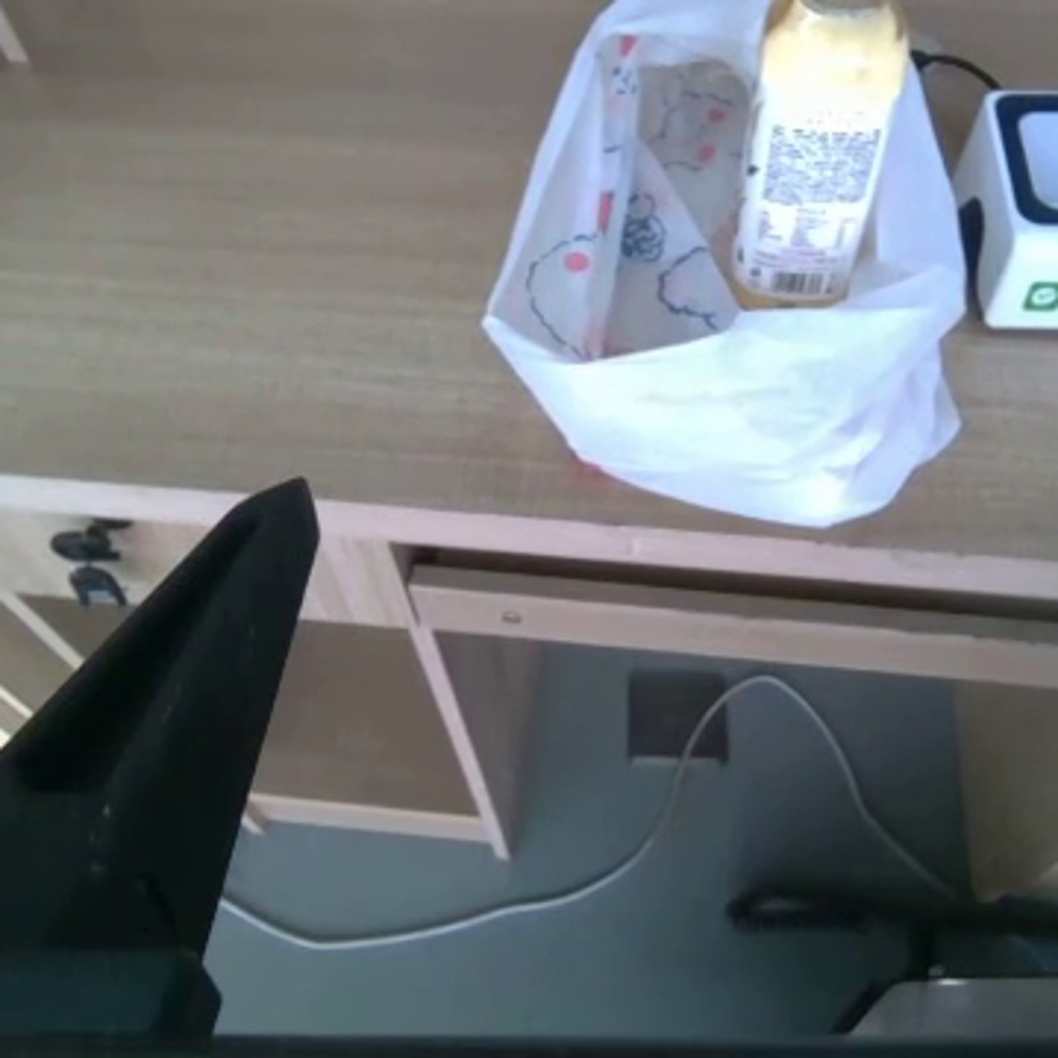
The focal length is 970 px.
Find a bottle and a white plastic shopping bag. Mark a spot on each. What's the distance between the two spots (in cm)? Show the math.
Bottle: at (836, 48), depth ≈ 37.2 cm
White plastic shopping bag: at (768, 415), depth ≈ 35.9 cm
Offset in the image plane ≈ 14.8 cm
Depth offset = 37.2 - 35.9 = 1.3 cm
Total distance = sqrt(offset in the image plane^2 + depth offset^2) = sqrt(14.8^2 + 1.3^2) = 14.9 cm
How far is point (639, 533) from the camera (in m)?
0.412
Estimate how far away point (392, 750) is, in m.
0.953
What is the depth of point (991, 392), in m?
0.459
